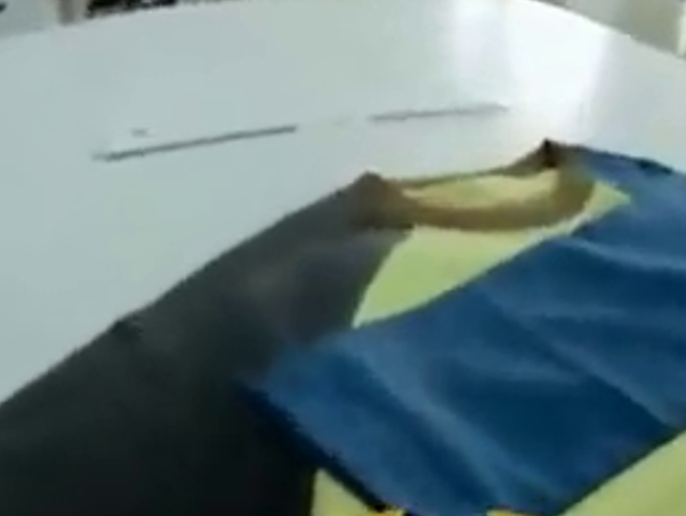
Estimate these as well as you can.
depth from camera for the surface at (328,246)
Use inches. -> I'd say 9.5 in.
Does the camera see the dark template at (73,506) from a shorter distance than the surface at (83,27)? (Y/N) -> Y.
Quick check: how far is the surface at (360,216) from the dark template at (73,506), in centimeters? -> About 17.6 cm, straight-line.
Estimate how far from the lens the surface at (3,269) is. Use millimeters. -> 233 mm.
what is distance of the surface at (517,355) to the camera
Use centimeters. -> Approximately 18.1 cm.
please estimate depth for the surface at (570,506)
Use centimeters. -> 13.4 cm, roughly.
